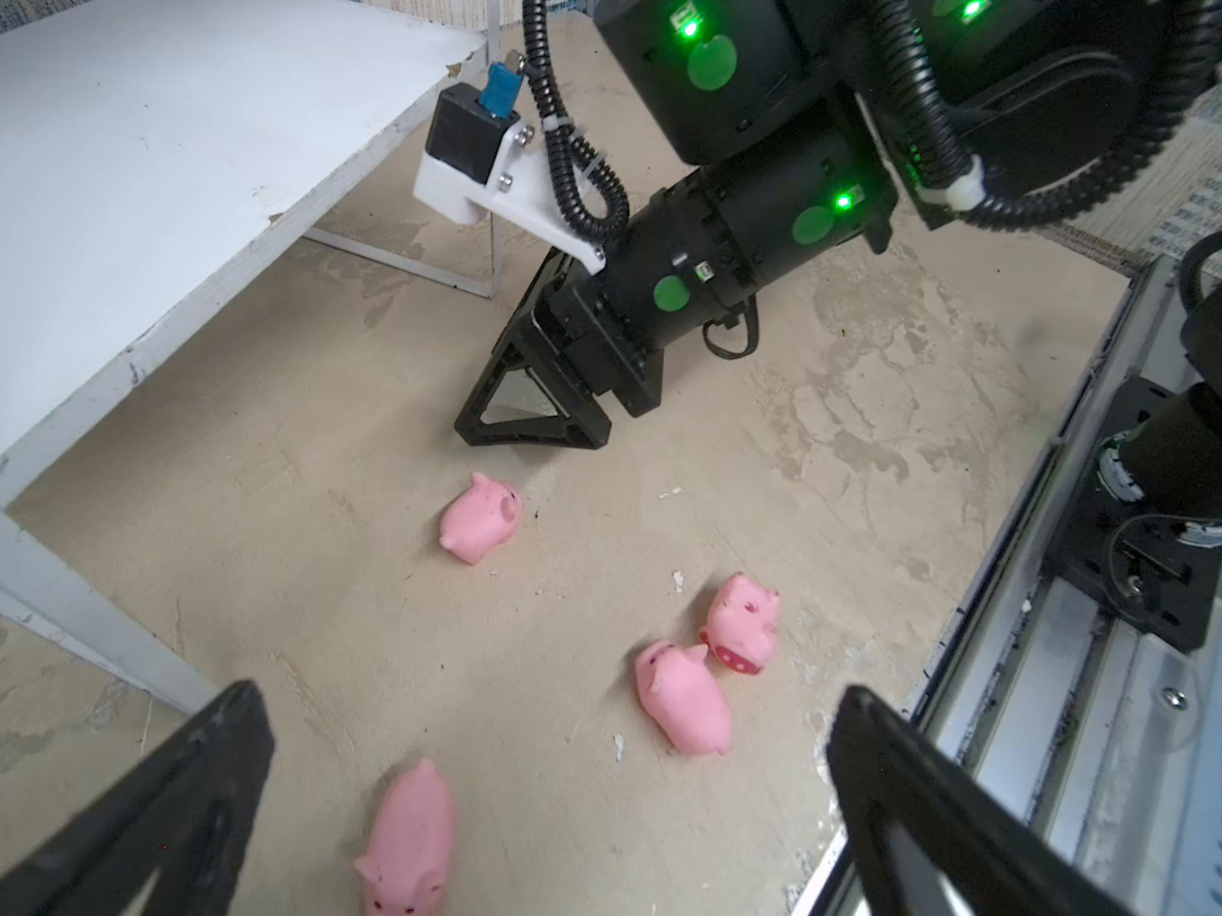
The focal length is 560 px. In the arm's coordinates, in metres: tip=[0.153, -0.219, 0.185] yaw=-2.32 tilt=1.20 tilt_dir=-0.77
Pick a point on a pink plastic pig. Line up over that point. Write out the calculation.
Pink plastic pig: pixel (406, 858)
Going straight down, the gripper lands at: (525, 848)
Offset right in the image ≈ -0.042 m
Offset up in the image ≈ -0.005 m
Image right, in the arm's axes = (cos(yaw), sin(yaw)) = (cos(-2.32), sin(-2.32)) = (-0.681, -0.732)
Image up, in the arm's axes = (-sin(yaw), cos(yaw)) = (0.732, -0.681)
Move = offset right × image right + offset up × image up = -0.042 × (-0.681, -0.732) + (-0.005) × (0.732, -0.681) = (0.025, 0.034) m
New position = tip + move = (0.153, -0.219) + (0.025, 0.034) = (0.178, -0.185) m
Length of the move = √(0.025² + 0.034²) = 0.042 m
Lined up before moving (within 0.02 m)? 0.042 ≥ 0.02, so no
